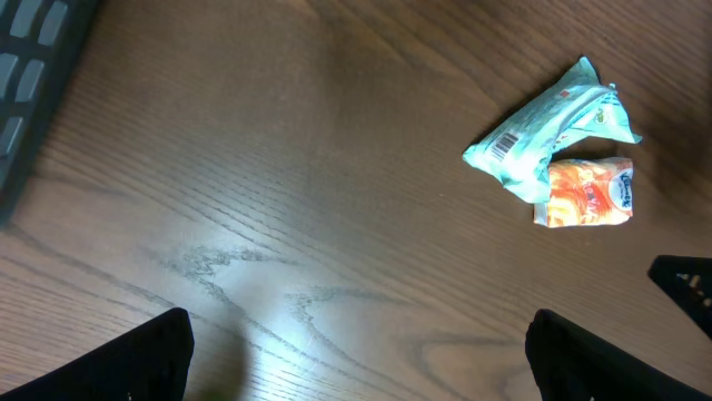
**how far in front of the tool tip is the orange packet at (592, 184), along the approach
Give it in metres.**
0.197 m

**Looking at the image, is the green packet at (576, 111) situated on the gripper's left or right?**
right

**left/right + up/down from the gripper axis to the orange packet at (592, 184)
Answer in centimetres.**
right 18.9 cm; down 4.3 cm

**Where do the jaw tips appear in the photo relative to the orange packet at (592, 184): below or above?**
below

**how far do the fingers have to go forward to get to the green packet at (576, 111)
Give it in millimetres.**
193 mm

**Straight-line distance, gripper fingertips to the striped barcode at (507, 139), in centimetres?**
23.1 cm

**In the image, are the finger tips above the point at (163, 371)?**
yes

